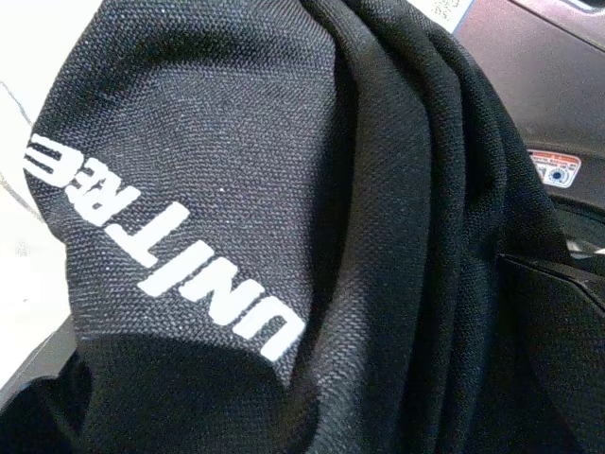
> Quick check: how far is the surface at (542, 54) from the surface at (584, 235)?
141 millimeters
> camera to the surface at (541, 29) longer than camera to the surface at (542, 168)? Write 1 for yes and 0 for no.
0
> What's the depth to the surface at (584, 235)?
285 millimeters
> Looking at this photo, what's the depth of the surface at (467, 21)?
266 millimeters
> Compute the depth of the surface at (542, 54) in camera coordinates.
247 millimeters
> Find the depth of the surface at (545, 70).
250 millimeters
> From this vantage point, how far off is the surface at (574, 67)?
239 millimeters
